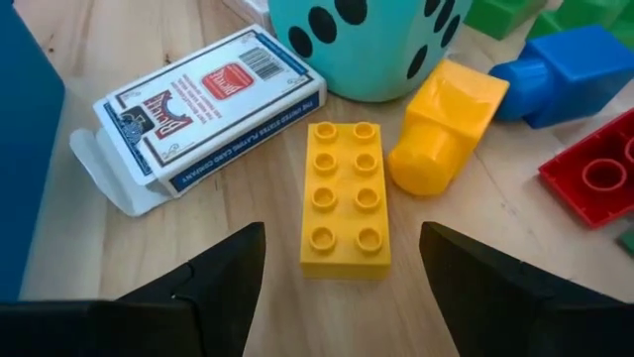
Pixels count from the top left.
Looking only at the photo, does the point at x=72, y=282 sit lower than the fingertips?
Yes.
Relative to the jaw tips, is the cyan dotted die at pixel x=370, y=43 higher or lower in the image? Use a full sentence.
In the image, the cyan dotted die at pixel x=370, y=43 appears higher than the jaw tips.
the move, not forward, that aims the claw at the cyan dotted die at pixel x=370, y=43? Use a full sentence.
To line the gripper up with the cyan dotted die at pixel x=370, y=43, it should move 0.012 m right and 0.064 m up.
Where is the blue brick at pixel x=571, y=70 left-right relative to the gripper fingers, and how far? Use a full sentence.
Seen from the wrist camera, the blue brick at pixel x=571, y=70 is offset from the fingertips by 0.101 m right.
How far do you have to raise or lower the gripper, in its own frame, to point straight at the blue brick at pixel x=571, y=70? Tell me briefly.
It's 0.053 m up in the gripper's frame.
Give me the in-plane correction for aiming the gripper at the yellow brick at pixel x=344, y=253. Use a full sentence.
Centering the claw on the yellow brick at pixel x=344, y=253 means moving it 0.001 m left and 0.006 m down.
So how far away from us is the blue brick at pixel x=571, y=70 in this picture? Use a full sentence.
From the lens, the blue brick at pixel x=571, y=70 is about 0.139 m away.
